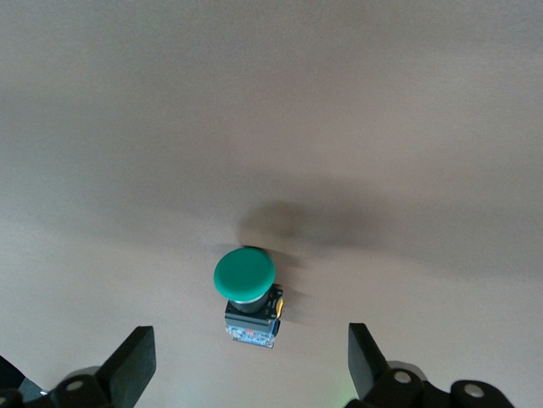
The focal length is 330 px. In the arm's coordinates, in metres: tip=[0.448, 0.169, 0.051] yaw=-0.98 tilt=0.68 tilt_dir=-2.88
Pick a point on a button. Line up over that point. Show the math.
Button: pixel (246, 285)
Spot straight below the gripper: (281, 242)
Offset right in the picture ≈ -0.016 m
Offset up in the picture ≈ -0.011 m
Picture right, in the arm's axes = (cos(yaw), sin(yaw)) = (cos(-0.98), sin(-0.98)) = (0.557, -0.830)
Picture up, in the arm's axes = (-sin(yaw), cos(yaw)) = (0.830, 0.557)
Move = offset right × picture right + offset up × picture up = -0.016 × (0.557, -0.830) + (-0.011) × (0.830, 0.557) = (-0.018, 0.007) m
Goal = tip + move = (0.448, 0.169) + (-0.018, 0.007) = (0.430, 0.176) m
Distance to move = √((-0.018)² + 0.007²) = 0.019 m
Lined up already (within 0.02 m)? 0.019 < 0.02, so yes
